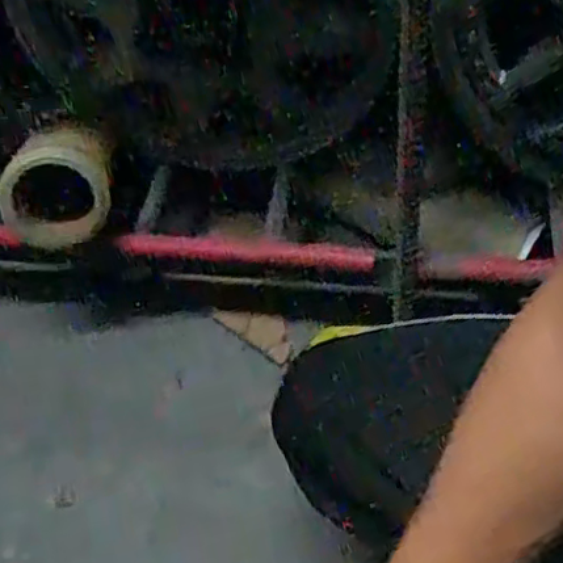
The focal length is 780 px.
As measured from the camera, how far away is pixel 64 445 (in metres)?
0.801

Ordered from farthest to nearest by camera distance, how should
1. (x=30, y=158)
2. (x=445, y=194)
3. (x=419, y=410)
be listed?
(x=445, y=194) > (x=30, y=158) > (x=419, y=410)

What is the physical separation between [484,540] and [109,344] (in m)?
0.563

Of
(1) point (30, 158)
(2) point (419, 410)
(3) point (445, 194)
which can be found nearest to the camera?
(2) point (419, 410)

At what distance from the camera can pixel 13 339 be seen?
873 millimetres

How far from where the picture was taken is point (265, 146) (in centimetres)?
75.0

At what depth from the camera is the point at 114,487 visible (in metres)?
0.771

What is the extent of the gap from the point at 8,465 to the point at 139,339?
0.177 metres

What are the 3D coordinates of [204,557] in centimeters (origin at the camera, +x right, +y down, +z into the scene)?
(-7.0, 25.0, 73.1)

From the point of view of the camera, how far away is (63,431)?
0.810 m

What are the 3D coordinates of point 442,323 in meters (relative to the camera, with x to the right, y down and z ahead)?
(0.112, 0.029, 0.538)

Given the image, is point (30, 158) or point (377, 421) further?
point (30, 158)

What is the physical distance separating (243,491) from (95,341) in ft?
0.785

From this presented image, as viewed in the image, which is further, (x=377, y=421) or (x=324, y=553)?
(x=324, y=553)

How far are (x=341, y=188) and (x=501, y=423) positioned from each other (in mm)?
466

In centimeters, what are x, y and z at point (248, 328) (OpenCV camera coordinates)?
(-3.5, 5.0, 84.5)

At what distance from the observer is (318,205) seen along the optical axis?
82.7cm

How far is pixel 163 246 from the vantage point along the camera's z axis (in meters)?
0.771

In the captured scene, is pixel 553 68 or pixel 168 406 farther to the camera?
pixel 168 406

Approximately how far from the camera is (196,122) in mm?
719

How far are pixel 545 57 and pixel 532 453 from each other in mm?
463

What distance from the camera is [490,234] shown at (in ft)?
2.714

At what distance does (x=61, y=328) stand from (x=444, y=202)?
43.8 cm
